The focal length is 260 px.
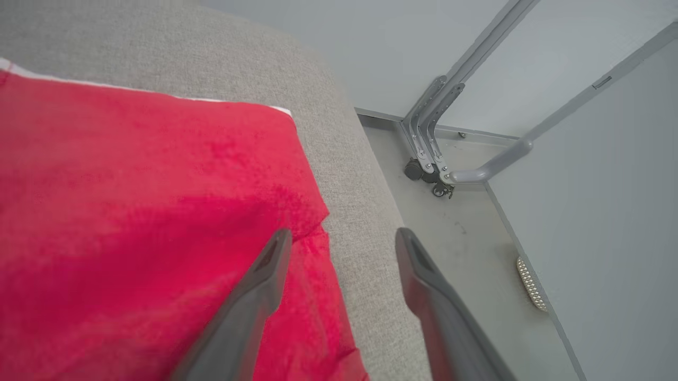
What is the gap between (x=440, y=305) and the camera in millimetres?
70

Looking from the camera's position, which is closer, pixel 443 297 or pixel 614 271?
pixel 443 297

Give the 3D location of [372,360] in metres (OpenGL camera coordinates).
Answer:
(0.017, -0.073, -0.128)

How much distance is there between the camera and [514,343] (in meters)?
0.661

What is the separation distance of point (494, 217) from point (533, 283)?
248mm

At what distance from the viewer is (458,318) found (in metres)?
0.066

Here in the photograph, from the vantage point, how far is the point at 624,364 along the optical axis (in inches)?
21.26

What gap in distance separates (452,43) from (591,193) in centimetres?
49.2

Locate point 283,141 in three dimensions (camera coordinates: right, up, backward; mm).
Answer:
(-26, 35, -127)

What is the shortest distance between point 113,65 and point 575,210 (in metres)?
0.875

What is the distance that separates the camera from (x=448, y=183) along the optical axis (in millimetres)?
762

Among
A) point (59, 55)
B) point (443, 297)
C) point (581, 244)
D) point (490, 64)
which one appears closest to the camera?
point (443, 297)

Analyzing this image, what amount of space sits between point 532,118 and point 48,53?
1228mm

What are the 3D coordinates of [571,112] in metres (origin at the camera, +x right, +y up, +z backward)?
(0.578, 0.248, -0.621)

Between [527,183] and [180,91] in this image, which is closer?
[180,91]

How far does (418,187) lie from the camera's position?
0.785 m

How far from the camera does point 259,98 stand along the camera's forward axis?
184mm

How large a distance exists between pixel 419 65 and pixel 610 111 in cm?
44.5

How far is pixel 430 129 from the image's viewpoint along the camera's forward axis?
33.19 inches

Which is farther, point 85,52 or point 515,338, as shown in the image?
point 515,338

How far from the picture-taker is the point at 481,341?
0.199ft

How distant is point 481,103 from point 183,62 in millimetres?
899

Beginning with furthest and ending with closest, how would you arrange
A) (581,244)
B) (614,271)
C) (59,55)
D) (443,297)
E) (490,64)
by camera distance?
(490,64)
(581,244)
(614,271)
(59,55)
(443,297)
